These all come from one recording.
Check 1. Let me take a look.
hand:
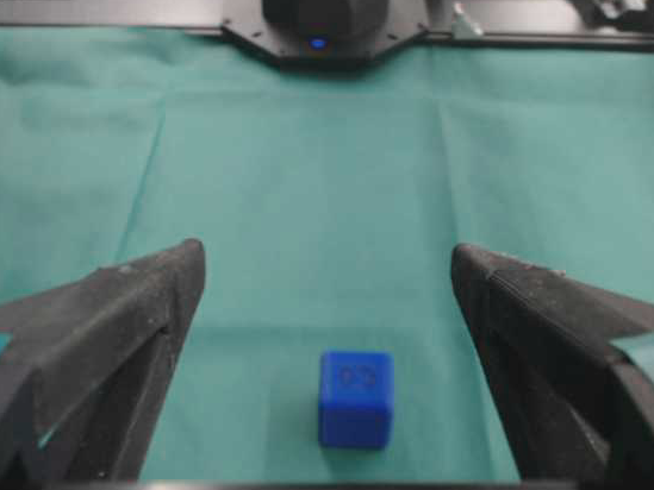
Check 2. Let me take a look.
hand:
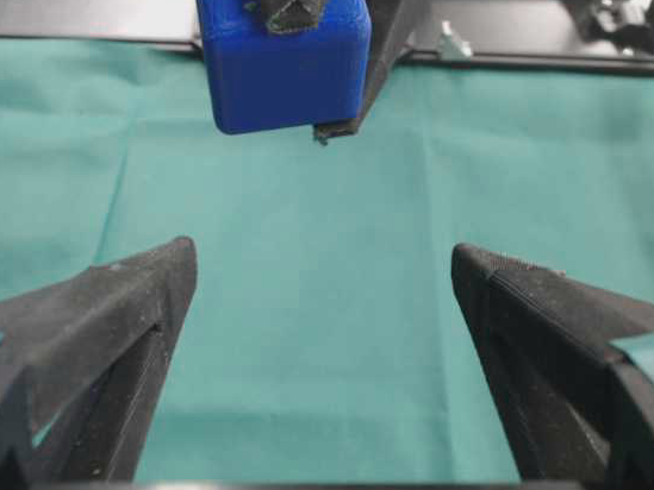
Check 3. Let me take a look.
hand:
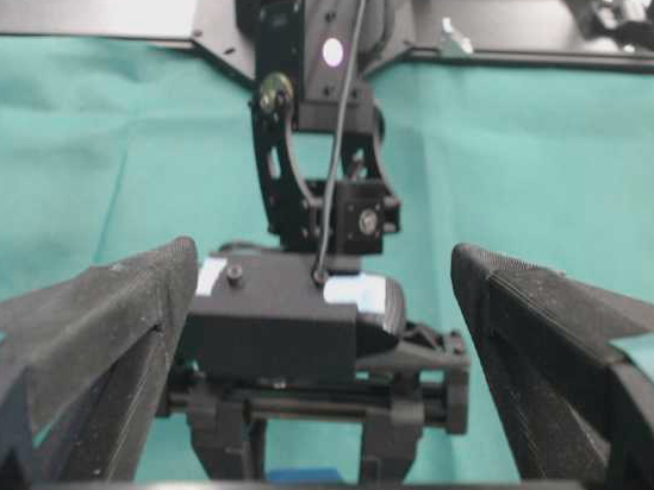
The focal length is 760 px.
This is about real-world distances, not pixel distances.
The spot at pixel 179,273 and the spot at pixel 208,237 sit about 399 millimetres from each other.
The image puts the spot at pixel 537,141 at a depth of 628 millimetres.
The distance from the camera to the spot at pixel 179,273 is 150 millimetres.
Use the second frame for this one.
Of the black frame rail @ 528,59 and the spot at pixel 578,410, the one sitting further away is the black frame rail @ 528,59.
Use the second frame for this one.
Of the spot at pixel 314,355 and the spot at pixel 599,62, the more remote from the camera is the spot at pixel 599,62.
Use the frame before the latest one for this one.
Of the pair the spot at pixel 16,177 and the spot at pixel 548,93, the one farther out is the spot at pixel 548,93.
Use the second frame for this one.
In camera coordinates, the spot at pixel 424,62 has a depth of 681 millimetres.
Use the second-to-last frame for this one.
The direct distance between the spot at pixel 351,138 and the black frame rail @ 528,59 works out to 192 millimetres.
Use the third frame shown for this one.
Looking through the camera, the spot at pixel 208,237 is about 545 millimetres away.
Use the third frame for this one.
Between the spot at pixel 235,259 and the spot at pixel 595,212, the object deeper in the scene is the spot at pixel 595,212.
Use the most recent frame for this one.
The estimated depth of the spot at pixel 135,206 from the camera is 558 millimetres.
